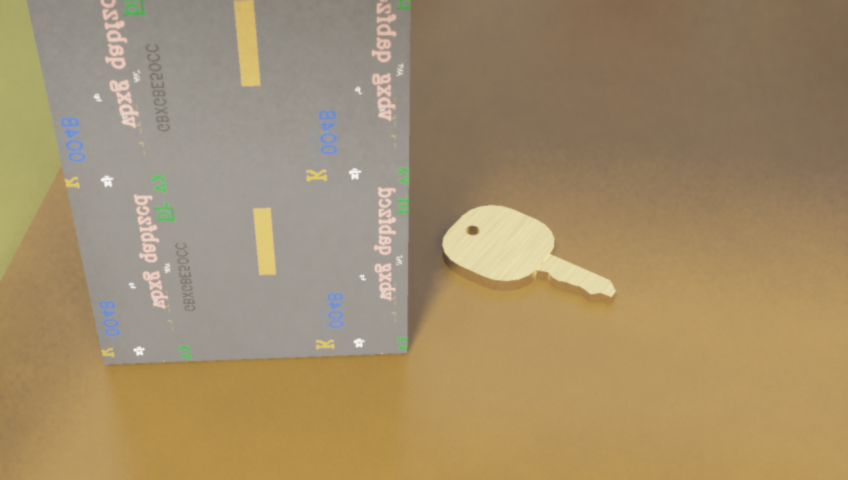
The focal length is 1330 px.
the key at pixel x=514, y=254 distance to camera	35 cm
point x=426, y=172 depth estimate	38 cm
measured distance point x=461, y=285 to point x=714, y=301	7 cm
